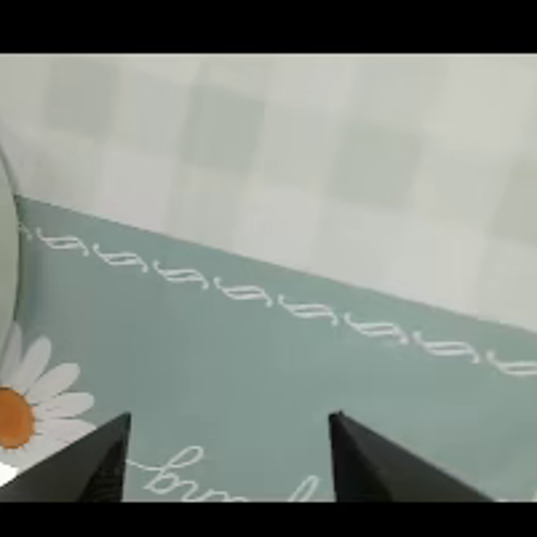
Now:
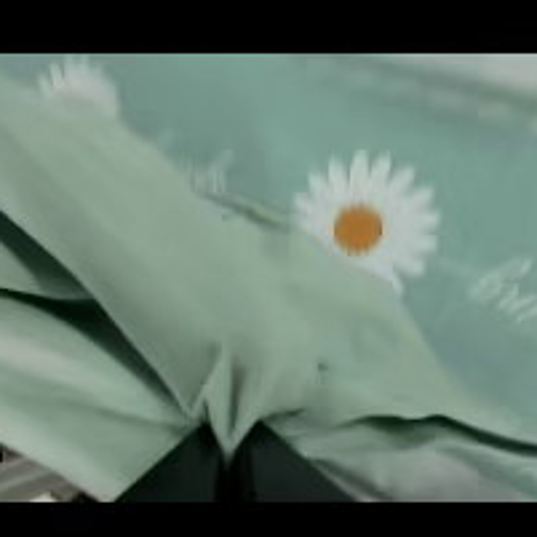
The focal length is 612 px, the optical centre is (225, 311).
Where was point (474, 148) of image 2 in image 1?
[122, 314]
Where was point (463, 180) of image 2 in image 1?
[117, 354]
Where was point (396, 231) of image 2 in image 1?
[51, 423]
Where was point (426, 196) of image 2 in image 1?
[78, 376]
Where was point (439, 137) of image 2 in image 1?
[81, 302]
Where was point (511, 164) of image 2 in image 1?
[166, 333]
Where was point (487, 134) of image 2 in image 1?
[134, 297]
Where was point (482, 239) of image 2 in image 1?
[150, 425]
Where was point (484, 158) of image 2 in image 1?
[136, 327]
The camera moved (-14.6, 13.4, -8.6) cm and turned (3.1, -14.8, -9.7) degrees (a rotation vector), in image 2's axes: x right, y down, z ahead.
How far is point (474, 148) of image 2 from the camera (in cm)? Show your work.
Same point in image 1: (122, 314)
Lens distortion: small
Corrected for the turn = (122, 314) rotated by (-3.1, 14.8, 9.7) degrees = (279, 343)
Shift in x = 279 - 474 = -195 px
Pixels from centre = 279 - 225 = 54 px
Depth = (focal length × move right - pixels from centre × move ahead) / shift = (612 × (-14.6) - 54 × (-8.6)) / (-195) = (-8935.2 - (-464.4)) / (-195) = -8470.8 / (-195) = 43.4 cm
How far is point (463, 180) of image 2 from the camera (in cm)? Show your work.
Same point in image 1: (117, 354)
Lens distortion: small
Corrected for the turn = (117, 354) rotated by (-3.1, 14.8, 9.7) degrees = (267, 381)
Shift in y = 381 - 180 = 201 px
Pixels from centre = 381 - 311 = 70 px
Depth = (focal length × move down - pixels from centre × move ahead) / shift = (612 × 13.4 - 70 × (-8.6)) / 201 = (8200.8 - (-602)) / 201 = 8802.8 / 201 = 43.8 cm
